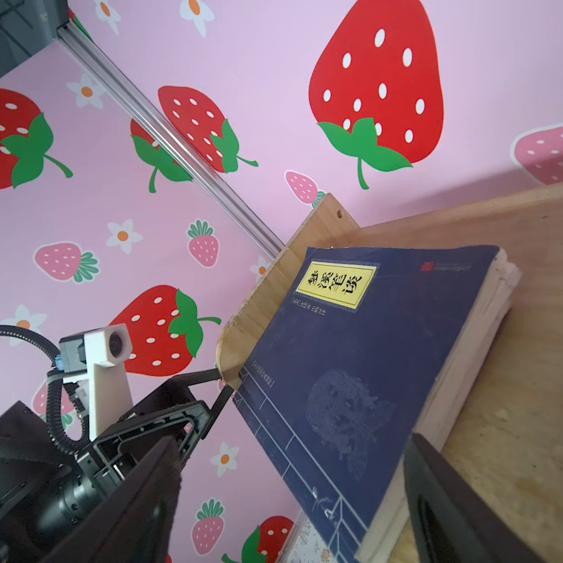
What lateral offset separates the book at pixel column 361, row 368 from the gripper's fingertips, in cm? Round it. right: 4cm
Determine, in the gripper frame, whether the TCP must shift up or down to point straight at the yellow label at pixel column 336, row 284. down
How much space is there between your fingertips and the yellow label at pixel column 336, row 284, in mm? ~147mm
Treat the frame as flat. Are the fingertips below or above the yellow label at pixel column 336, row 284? below
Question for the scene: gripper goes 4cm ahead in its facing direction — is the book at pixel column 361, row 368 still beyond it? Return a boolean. true
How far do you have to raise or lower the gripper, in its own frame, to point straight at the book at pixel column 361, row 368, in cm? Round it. down: 3cm
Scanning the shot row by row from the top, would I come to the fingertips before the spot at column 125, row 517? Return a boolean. true
